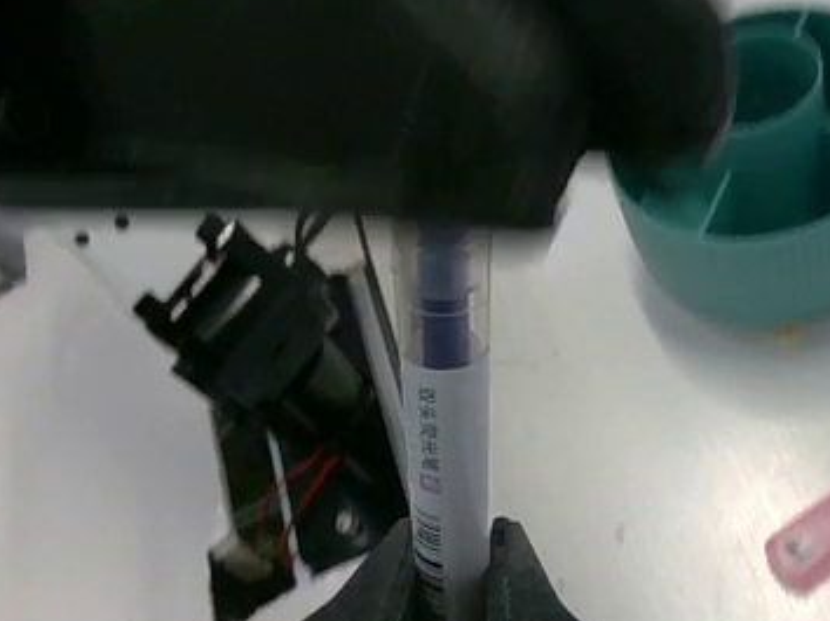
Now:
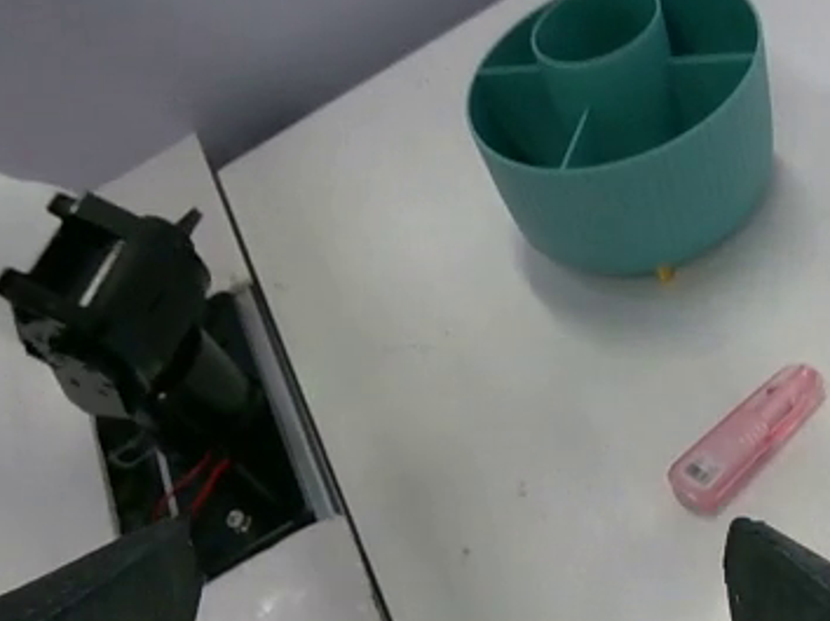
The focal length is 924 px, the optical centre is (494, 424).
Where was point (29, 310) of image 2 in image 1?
[160, 332]
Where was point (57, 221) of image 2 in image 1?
[202, 249]
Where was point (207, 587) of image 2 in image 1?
[313, 579]
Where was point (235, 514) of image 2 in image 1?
[344, 518]
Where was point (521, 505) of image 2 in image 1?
[618, 548]
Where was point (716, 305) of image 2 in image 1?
out of view
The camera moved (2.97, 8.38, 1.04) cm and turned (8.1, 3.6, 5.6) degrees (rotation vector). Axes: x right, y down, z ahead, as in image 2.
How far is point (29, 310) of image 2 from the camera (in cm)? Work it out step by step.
Same point in image 1: (160, 332)
Lens distortion: small
With the camera's turn undone = (160, 332) rotated by (-8.1, -3.6, -5.6) degrees = (92, 499)
Disparity in y = 499 - 310 = 189 px
Pixels from centre = 499 - 424 = 75 px
Depth = (focal length * move down - pixels from centre * move ahead) / disparity = (924 * 8.38 - 75 * 1.04) / 189 = (7743.12 - 78) / 189 = 7665.12 / 189 = 40.6 cm
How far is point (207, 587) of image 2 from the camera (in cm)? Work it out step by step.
Same point in image 1: (313, 579)
Lens distortion: small
With the camera's turn undone = (313, 579) rotated by (-8.1, -3.6, -5.6) degrees = (268, 742)
Disparity in y = 742 - 587 = 155 px
Pixels from centre = 742 - 424 = 318 px
Depth = (focal length * move down - pixels from centre * move ahead) / disparity = (924 * 8.38 - 318 * 1.04) / 155 = (7743.12 - 330.72) / 155 = 7412.4 / 155 = 47.8 cm
